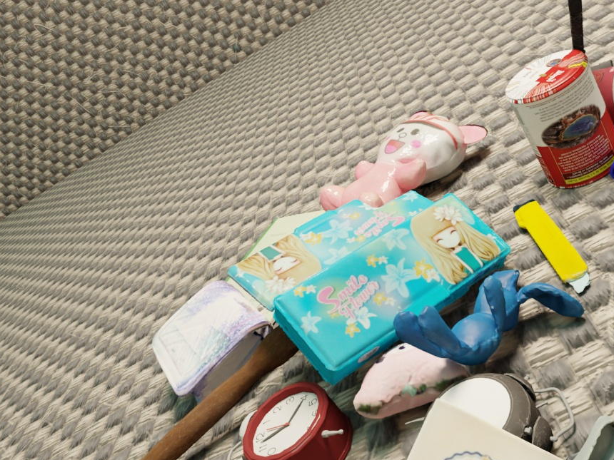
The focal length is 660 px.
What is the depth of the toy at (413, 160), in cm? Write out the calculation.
Edge pixels: (326, 211), (451, 121)
Real size ≈ 20.3 cm
Apparent size = √((451 - 326)² + (211 - 121)²) = 154 px
Distance from the camera = focal length × real size / apparent size = 660 × 20.3 / 154 = 87.0 cm
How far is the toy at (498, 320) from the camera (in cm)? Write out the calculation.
Edge pixels: (394, 325), (583, 308)
Real size ≈ 15.9 cm
Apparent size = √((583 - 394)² + (325 - 308)²) = 190 px
Distance from the camera = focal length × real size / apparent size = 660 × 15.9 / 190 = 55.2 cm
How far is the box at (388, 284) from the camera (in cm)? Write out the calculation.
Edge pixels: (295, 347), (474, 213)
Real size ≈ 21.9 cm
Apparent size = √((474 - 295)² + (347 - 213)²) = 224 px
Distance from the camera = focal length × real size / apparent size = 660 × 21.9 / 224 = 64.5 cm
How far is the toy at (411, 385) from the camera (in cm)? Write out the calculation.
Edge pixels: (364, 417), (444, 358)
Real size ≈ 8.8 cm
Apparent size = √((444 - 364)² + (417 - 358)²) = 99 px
Distance from the camera = focal length × real size / apparent size = 660 × 8.8 / 99 = 58.7 cm
